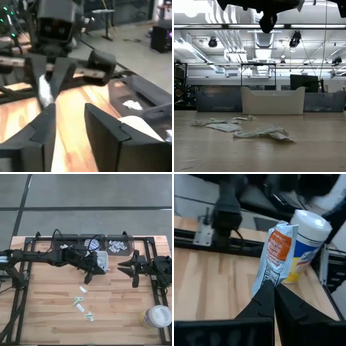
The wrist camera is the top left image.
From where the picture was taken, the held sachet at 45,90 is about 16.9 cm away.
Of the point at 9,123 and the point at 132,20, the one farther from the camera is the point at 132,20.
In this image, the depth of the point at 132,14 is roughly 500.8 cm.
Checking the point at 97,88 against the point at 111,140, the one with less depth is the point at 111,140.
